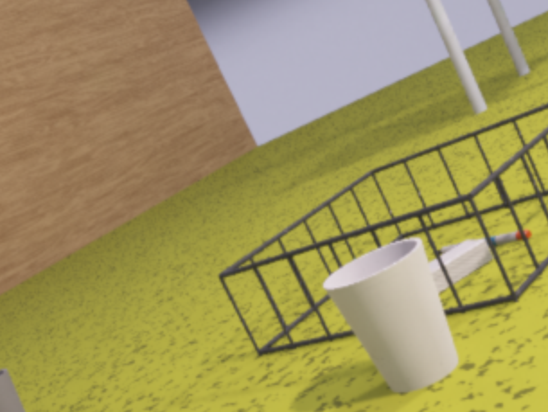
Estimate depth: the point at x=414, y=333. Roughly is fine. 623 mm.
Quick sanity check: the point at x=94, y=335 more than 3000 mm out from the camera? No.
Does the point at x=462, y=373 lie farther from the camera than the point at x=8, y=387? No.
